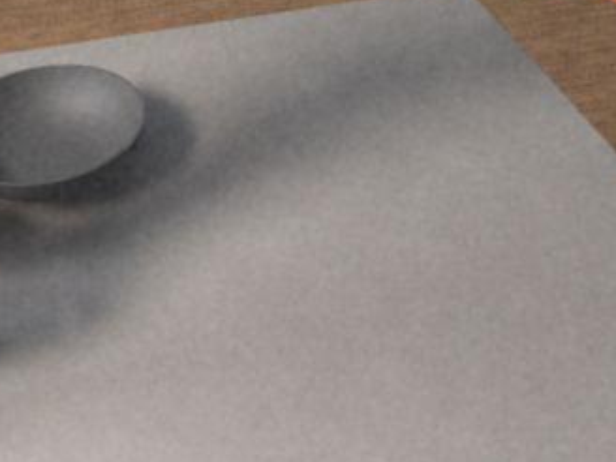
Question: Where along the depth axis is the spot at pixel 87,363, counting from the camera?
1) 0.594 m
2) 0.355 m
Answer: 1

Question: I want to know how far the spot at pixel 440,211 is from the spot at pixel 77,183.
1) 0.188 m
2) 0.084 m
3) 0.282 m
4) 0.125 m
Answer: 3

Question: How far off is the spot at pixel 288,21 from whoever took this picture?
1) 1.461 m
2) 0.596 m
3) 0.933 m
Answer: 3

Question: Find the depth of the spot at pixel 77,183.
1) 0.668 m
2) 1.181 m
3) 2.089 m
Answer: 1

